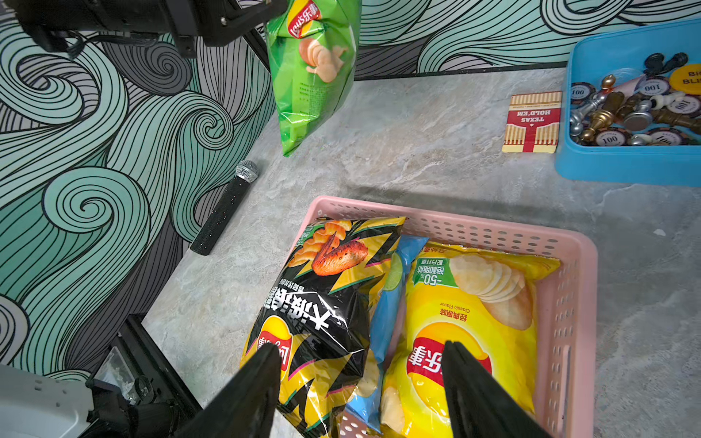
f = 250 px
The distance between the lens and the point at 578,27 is 39.3 cm.
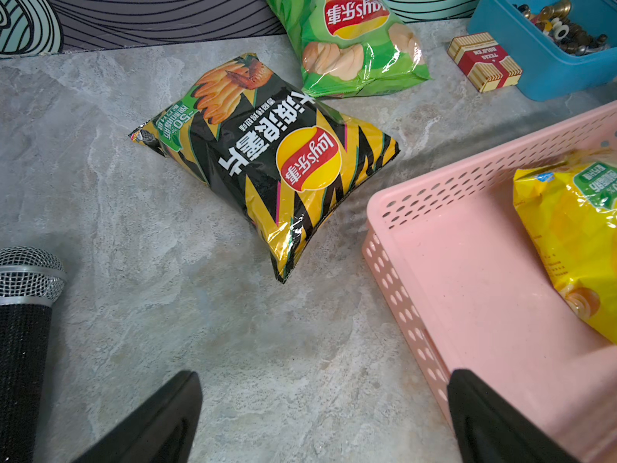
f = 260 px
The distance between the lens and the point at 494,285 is 24.6 cm.
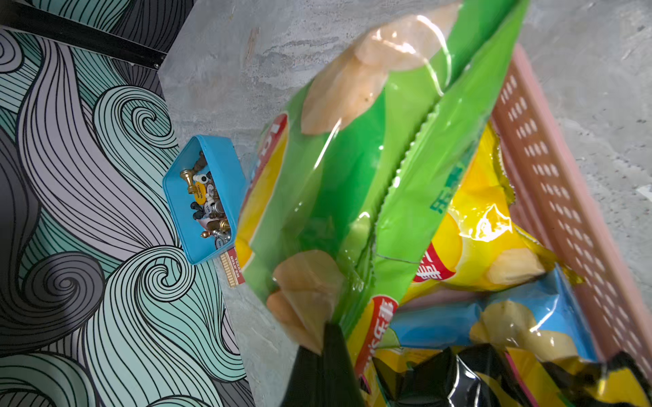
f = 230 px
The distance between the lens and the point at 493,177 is 16.8 cm.
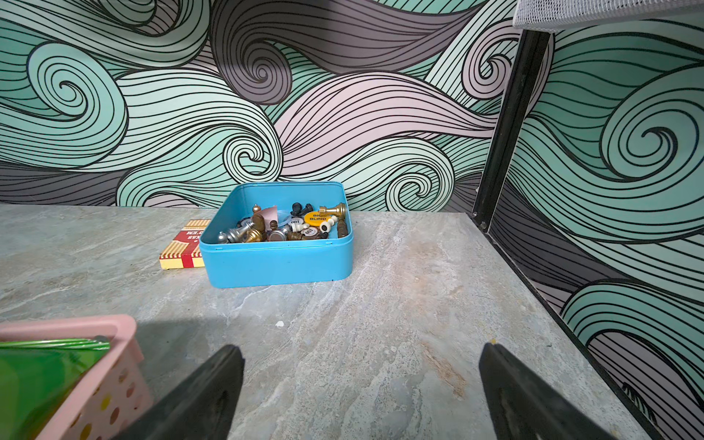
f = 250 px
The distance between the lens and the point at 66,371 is 13.2 cm.
